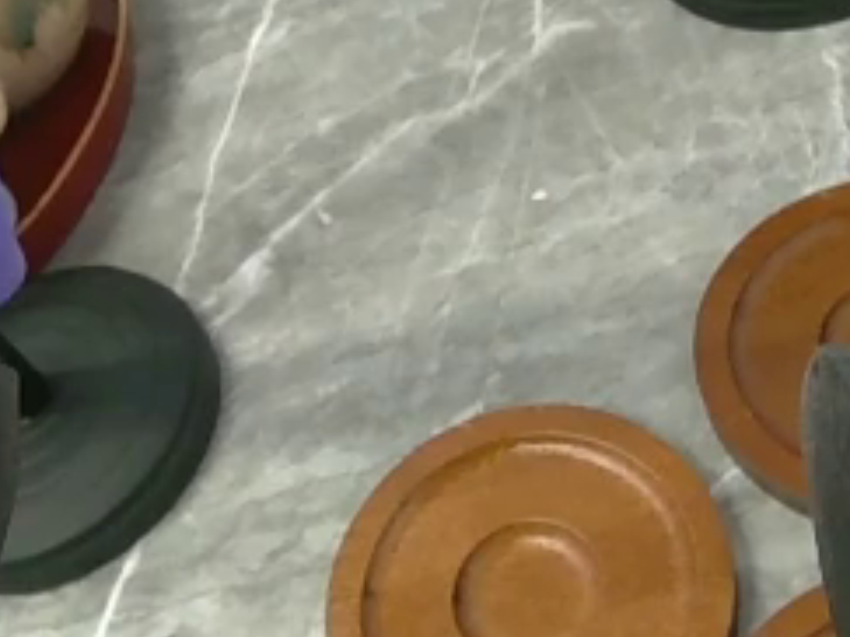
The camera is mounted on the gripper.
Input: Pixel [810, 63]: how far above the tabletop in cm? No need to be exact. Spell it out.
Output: Zero centimetres.
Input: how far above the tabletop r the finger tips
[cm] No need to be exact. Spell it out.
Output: Twenty-two centimetres.
